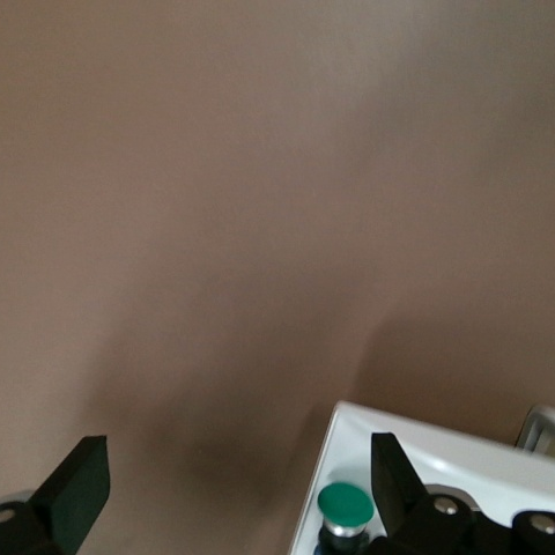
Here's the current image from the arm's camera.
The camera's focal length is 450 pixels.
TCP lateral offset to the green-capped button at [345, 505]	Right 63 millimetres.
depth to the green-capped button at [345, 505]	300 millimetres.
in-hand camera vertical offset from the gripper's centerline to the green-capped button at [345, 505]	Down 108 millimetres.
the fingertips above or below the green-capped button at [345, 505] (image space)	Above.
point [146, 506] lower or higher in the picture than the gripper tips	Lower.
